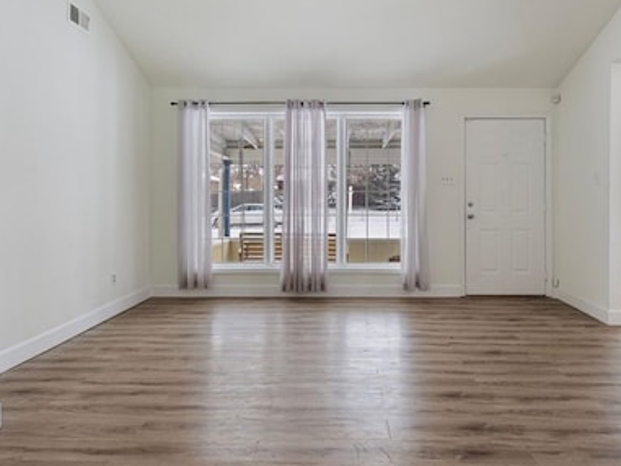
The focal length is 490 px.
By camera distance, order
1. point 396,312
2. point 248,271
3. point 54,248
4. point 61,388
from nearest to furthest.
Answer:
point 61,388 < point 54,248 < point 396,312 < point 248,271

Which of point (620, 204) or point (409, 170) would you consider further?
point (409, 170)

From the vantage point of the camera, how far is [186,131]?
560cm

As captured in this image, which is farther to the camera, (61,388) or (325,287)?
(325,287)

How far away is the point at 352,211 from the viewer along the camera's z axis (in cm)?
587

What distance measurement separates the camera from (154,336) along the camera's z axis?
13.7ft

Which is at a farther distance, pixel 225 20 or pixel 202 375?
pixel 225 20

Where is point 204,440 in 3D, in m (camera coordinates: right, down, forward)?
(-0.47, 0.93, 2.32)

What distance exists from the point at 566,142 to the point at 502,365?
10.1ft

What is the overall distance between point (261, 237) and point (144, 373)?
2.91 metres

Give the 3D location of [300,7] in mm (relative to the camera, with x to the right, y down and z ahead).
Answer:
(-83, -2066, 4372)

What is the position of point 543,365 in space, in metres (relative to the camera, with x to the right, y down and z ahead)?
(1.57, 0.88, 3.29)

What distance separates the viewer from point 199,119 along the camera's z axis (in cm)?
563

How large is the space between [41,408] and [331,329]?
2.21 metres

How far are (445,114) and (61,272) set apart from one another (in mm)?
4215

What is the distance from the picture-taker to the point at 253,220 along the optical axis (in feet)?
19.7

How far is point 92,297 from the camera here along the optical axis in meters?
4.52

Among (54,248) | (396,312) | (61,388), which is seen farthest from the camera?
(396,312)

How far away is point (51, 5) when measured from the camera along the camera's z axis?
3.71 m

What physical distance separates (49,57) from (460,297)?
4.65 meters

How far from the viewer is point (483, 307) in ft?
17.0

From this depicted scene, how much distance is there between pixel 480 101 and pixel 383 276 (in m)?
2.33

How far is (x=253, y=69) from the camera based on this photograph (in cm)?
530
